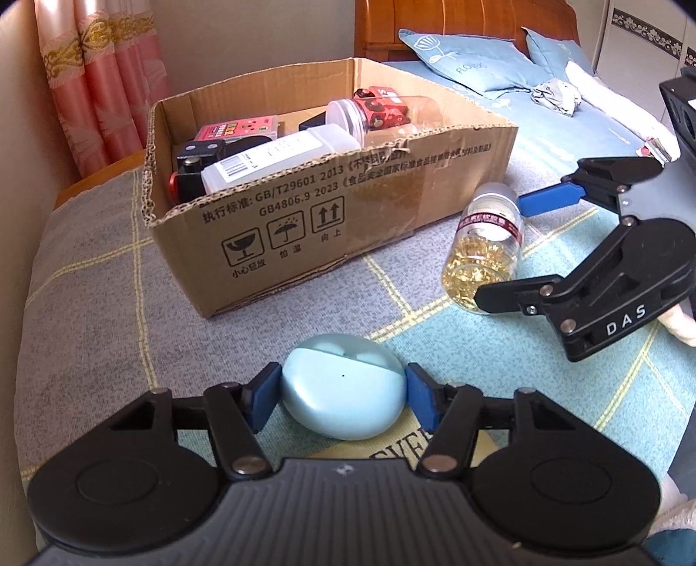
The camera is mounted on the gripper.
How wide must the gripper open to fit around the pale blue egg-shaped case?
A. 53 mm B. 94 mm C. 30 mm
A

how far apart the pale blue egg-shaped case at <342, 384> and the white bottle at <293, 150>
A. 117 mm B. 82 mm
A

At what distance from the camera does the pale blue egg-shaped case appear?
A. 85 mm B. 199 mm C. 130 mm D. 305 mm
C

Checking: how far is the wooden headboard from my camera right now?
A. 5277 mm B. 2853 mm C. 1542 mm D. 834 mm
D

